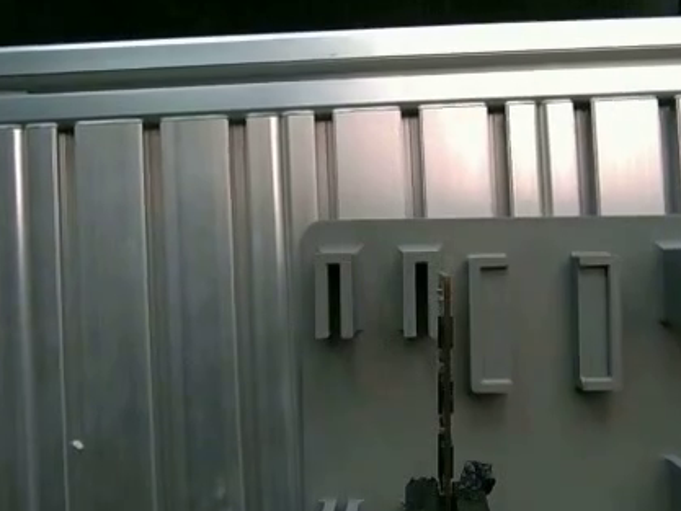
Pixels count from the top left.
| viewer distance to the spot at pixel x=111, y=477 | 30.3 cm |
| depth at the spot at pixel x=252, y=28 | 111.1 cm |
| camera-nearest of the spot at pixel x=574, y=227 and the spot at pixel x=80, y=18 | the spot at pixel x=574, y=227 |
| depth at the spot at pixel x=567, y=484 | 28.0 cm |
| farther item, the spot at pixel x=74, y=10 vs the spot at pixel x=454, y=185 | the spot at pixel x=74, y=10 |
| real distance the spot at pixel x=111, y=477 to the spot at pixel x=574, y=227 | 23.5 cm |
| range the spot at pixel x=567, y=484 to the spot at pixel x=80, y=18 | 113.5 cm |
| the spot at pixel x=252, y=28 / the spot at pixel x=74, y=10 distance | 30.8 cm |
